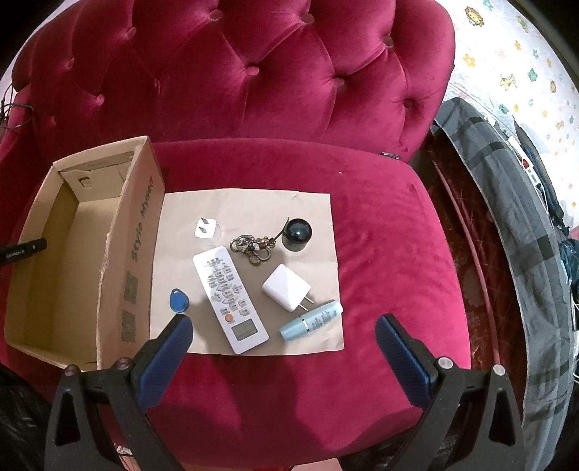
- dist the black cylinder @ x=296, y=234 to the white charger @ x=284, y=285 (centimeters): 6.8
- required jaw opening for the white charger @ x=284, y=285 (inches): 2.0
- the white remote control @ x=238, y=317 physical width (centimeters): 4.7
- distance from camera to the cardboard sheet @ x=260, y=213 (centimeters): 33.1
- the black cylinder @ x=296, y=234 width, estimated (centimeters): 3.7
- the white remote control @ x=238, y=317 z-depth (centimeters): 26.0
